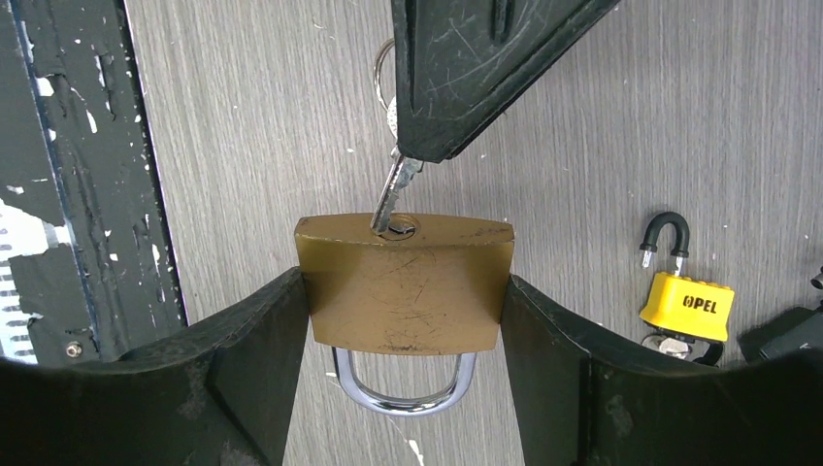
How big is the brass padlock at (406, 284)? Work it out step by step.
True size ≈ 6.5 cm
Opposite edges: (305, 284), (506, 284)
Size in the image = 506 - 305 = 201 px
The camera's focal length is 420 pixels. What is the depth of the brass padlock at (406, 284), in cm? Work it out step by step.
Distance = focal length × true size / size in the image = 420 × 6.5 / 201 = 13.6 cm
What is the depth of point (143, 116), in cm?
26.9
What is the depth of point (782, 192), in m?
0.284
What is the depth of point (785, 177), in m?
0.282
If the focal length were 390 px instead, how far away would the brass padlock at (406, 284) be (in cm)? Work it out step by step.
Distance = focal length × true size / size in the image = 390 × 6.5 / 201 = 12.6 cm
